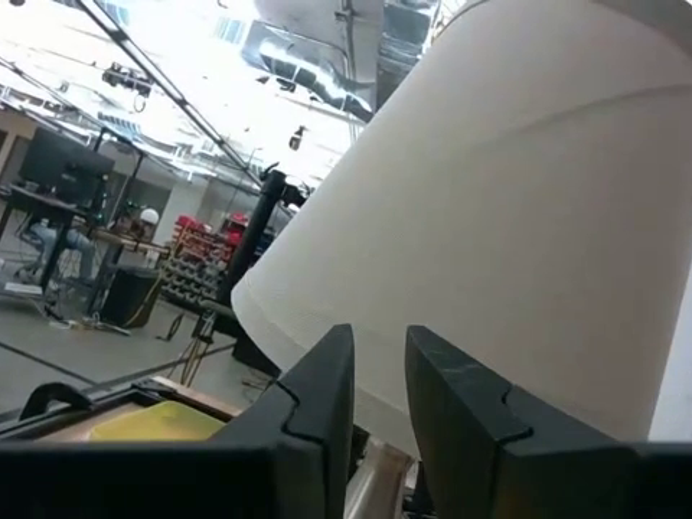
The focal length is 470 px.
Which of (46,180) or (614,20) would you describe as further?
(46,180)

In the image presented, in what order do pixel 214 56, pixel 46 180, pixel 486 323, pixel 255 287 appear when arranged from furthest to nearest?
1. pixel 214 56
2. pixel 46 180
3. pixel 255 287
4. pixel 486 323

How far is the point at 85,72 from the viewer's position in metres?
5.09

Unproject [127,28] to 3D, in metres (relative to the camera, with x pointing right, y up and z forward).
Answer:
(-2.184, 2.311, 4.612)

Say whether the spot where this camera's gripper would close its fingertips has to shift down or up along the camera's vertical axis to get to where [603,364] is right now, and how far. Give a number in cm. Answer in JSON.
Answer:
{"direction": "down", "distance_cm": 2.6}

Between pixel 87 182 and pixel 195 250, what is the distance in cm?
119.4

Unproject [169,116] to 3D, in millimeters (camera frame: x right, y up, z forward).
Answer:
(-2001, 1621, 5245)

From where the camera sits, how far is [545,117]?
0.21 m

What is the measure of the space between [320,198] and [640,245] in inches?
6.21

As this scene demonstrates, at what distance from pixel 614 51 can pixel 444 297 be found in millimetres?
139

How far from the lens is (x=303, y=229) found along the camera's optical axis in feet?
0.83

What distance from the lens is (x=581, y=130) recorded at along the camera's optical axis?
211 millimetres

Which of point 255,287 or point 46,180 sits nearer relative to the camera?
point 255,287

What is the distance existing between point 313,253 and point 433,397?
0.16m

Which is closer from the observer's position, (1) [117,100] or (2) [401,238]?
(2) [401,238]

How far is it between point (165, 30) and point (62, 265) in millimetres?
2461

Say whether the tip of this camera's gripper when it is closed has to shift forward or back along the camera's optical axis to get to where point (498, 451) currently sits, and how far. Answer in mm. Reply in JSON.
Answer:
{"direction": "back", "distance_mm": 52}

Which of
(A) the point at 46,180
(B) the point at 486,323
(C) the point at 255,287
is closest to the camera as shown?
(B) the point at 486,323

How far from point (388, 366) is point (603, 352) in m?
0.10

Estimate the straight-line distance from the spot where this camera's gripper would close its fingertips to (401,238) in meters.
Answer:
0.11

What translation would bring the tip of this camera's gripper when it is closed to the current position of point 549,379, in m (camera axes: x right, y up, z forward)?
(0.079, -0.031, 0.090)

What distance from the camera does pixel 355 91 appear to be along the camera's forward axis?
4601 mm

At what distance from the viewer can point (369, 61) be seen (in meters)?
4.20

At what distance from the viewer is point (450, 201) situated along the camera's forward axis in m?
0.21

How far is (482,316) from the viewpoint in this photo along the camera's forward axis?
0.20 metres

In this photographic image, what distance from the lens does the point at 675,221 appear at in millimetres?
224

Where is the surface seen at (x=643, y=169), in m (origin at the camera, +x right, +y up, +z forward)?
(0.137, 0.041, 0.215)
